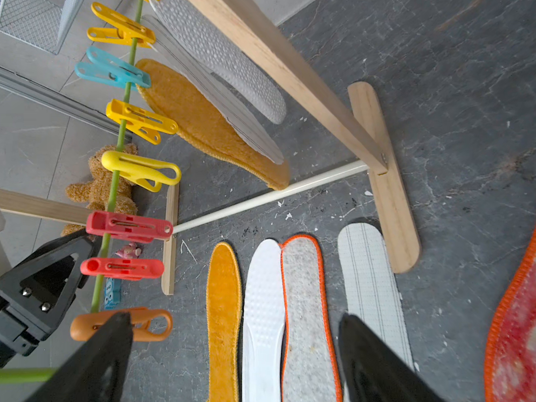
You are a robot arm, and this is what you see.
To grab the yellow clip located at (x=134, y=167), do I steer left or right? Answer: left
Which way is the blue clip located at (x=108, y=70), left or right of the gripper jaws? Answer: left
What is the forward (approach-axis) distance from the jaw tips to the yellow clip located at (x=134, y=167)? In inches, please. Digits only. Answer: 4.8
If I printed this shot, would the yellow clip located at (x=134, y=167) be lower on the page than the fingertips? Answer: no
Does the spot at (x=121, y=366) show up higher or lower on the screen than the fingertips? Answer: lower
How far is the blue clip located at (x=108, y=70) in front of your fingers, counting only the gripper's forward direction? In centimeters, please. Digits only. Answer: 15.6
